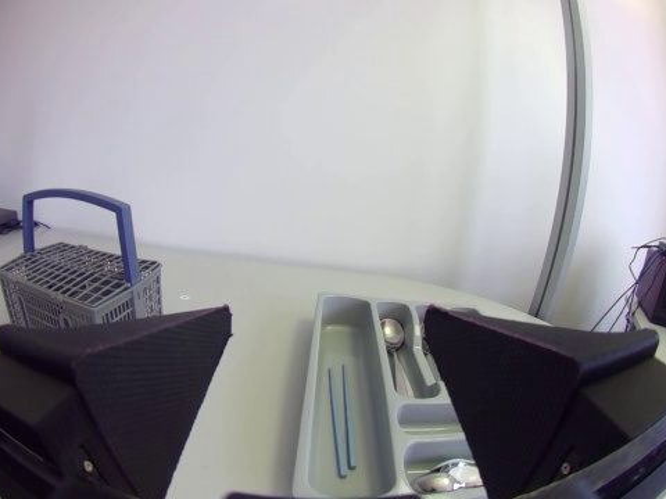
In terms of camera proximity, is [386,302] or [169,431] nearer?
[169,431]

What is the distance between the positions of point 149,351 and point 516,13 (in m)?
1.112

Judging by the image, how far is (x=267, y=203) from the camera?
0.782m

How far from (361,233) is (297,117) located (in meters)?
0.337

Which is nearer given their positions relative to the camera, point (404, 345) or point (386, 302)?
point (404, 345)

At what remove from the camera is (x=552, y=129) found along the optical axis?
73.7 centimetres

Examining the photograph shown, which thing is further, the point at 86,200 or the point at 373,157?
the point at 373,157

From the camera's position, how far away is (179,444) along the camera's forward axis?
2.88 inches

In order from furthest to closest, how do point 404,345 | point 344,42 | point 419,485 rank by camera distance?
1. point 344,42
2. point 404,345
3. point 419,485

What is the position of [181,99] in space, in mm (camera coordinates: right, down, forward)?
(-404, -394, 698)

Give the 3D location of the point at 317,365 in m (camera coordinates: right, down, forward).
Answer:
(-0.018, 0.130, 0.337)

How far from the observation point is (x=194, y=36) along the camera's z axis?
0.649m

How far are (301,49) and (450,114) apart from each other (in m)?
0.418

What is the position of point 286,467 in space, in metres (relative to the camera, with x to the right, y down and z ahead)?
(-0.043, 0.205, 0.242)

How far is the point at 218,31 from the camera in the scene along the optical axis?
64.9 cm

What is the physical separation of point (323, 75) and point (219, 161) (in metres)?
0.342

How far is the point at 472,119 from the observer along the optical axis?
2.407ft

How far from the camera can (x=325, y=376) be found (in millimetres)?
389

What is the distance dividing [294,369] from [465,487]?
26.2cm

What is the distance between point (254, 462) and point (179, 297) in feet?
1.243

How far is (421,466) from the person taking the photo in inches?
9.67

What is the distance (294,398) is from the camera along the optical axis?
342mm

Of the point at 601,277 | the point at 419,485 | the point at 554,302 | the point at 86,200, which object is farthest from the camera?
the point at 601,277
